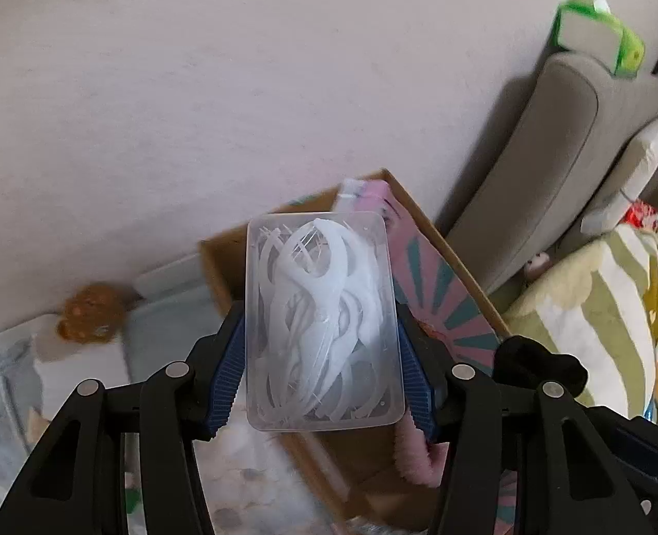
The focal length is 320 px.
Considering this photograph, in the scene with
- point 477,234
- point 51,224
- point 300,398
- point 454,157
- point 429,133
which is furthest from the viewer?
point 477,234

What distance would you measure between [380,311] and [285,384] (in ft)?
0.147

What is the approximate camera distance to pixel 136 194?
0.192 m

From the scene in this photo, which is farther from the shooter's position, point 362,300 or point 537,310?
point 537,310

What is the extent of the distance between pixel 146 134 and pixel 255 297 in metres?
0.133

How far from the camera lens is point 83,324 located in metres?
0.241

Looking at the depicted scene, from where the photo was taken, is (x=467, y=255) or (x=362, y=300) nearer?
(x=362, y=300)

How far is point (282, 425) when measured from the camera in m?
0.105

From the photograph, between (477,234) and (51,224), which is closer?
(51,224)

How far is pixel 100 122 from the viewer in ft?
0.446

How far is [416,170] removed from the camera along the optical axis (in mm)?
346

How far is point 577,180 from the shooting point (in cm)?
30.2

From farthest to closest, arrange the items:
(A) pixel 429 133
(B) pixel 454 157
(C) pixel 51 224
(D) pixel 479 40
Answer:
1. (B) pixel 454 157
2. (A) pixel 429 133
3. (D) pixel 479 40
4. (C) pixel 51 224

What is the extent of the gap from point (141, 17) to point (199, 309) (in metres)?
0.272

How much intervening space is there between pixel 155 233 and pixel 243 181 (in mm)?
86

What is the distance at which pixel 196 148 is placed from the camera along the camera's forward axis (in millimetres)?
191

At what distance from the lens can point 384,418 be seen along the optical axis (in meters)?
0.110

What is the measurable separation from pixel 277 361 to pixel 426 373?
0.174ft

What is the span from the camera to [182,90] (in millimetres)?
151

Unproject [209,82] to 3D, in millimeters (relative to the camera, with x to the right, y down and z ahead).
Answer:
(-71, -109, 156)

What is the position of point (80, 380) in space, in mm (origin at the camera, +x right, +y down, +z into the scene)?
(-264, 131, 248)

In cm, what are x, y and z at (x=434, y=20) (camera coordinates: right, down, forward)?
(8.5, -18.8, 18.1)

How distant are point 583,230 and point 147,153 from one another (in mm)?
719
